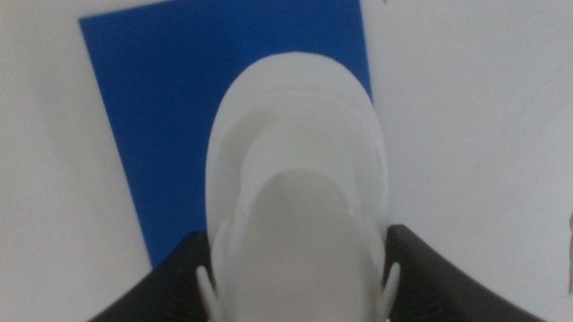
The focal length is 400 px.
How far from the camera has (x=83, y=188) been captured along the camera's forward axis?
0.181 m

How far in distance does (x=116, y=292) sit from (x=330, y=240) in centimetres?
11.6

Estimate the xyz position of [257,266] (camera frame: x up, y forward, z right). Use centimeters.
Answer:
(-3.4, 13.5, -1.1)

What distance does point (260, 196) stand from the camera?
139 mm

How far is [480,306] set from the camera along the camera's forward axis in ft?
0.250

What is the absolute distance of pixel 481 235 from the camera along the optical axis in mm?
168

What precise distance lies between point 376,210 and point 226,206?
0.060m

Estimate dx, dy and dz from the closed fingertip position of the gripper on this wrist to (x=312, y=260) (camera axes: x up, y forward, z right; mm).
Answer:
(-4, 17, 4)

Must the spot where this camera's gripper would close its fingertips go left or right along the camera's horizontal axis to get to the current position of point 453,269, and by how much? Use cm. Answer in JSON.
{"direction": "right", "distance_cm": 3.3}

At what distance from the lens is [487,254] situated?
0.171 m

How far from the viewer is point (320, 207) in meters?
0.138

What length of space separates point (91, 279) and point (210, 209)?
72mm

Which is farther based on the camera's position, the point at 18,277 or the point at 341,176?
the point at 18,277

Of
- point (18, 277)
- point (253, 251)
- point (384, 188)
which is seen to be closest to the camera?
point (253, 251)

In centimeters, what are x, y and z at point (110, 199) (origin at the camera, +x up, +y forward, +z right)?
(-1.6, 18.3, -8.1)

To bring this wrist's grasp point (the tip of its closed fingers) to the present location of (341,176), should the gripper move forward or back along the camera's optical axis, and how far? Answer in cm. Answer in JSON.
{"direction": "forward", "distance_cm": 2.7}

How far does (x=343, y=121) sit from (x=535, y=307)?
119 mm

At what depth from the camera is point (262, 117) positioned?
155 millimetres

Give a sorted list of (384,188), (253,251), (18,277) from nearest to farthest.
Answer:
(253,251) < (384,188) < (18,277)

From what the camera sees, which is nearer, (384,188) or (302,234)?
(302,234)

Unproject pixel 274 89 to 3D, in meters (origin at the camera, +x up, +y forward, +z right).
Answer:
(0.029, 0.158, -0.006)

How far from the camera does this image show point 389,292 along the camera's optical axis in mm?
115

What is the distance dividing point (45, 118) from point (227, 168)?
0.084m

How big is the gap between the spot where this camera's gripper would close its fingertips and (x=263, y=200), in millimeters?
28

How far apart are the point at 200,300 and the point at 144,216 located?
8.6cm

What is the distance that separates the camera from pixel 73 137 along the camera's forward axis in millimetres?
176

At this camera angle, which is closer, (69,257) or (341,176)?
(341,176)
